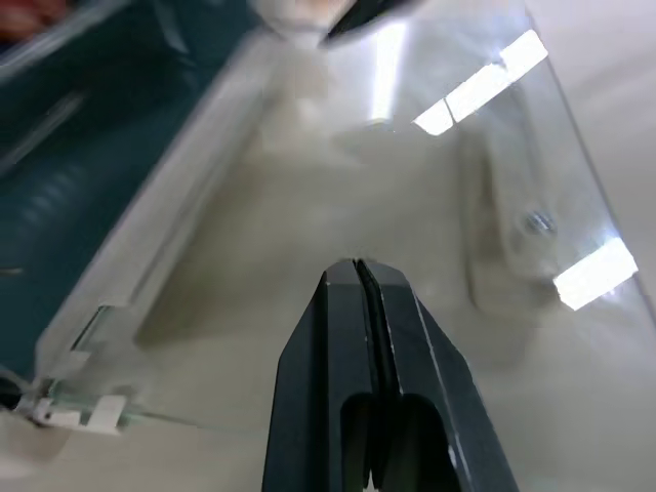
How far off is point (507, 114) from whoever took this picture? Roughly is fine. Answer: ~10 inches
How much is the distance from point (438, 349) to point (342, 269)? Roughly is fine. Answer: ~1 inch
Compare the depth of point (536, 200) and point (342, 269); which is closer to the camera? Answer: Point (342, 269)
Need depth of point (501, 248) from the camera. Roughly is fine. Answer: ~8 inches
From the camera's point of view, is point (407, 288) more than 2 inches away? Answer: Yes
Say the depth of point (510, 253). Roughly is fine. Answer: ~7 inches
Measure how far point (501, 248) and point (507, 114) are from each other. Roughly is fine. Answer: ~5 inches
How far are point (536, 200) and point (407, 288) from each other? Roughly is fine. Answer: ~7 inches
